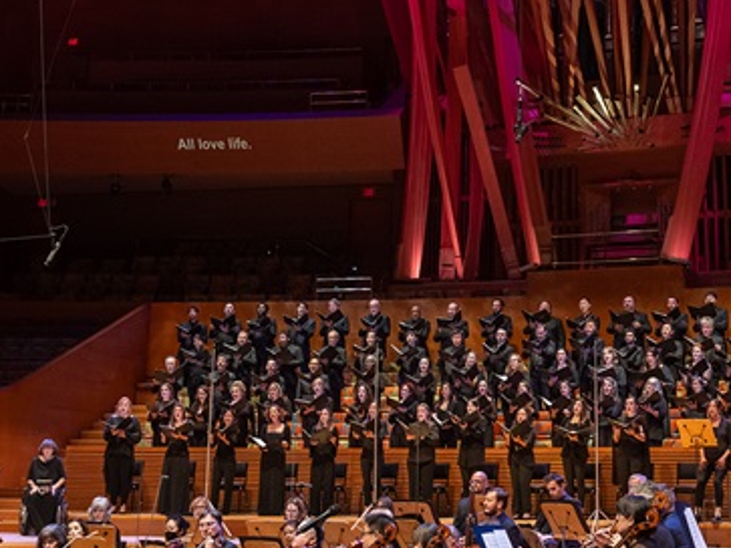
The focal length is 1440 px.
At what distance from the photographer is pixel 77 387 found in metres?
17.3

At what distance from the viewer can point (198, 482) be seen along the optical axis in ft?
48.8

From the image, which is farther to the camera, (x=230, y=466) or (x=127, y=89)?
(x=127, y=89)

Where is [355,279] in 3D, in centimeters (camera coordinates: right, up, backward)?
(-14, -6, -2026)

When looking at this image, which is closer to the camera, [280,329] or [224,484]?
[224,484]

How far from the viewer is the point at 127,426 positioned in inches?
571

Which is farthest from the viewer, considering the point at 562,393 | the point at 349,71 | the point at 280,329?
the point at 349,71

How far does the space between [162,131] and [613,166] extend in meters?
6.47

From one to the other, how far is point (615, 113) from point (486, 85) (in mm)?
2040

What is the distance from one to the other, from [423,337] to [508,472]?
6.25 ft

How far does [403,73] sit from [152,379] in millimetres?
5658

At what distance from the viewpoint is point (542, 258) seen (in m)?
18.7

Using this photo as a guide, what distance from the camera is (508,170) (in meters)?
20.8

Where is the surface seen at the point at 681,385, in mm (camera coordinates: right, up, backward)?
(2969, -1045, -13517)

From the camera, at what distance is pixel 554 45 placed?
1822 centimetres

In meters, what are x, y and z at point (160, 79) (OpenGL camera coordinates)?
(-3.06, 2.90, -21.47)

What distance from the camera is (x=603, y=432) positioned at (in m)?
13.4

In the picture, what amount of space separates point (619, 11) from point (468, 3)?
2.08 meters

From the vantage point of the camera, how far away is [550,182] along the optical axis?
69.8ft

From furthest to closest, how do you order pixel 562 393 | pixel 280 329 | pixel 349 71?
pixel 349 71 > pixel 280 329 > pixel 562 393

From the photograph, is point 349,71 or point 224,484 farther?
point 349,71

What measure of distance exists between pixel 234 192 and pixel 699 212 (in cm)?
710

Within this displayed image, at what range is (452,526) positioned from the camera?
30.2ft
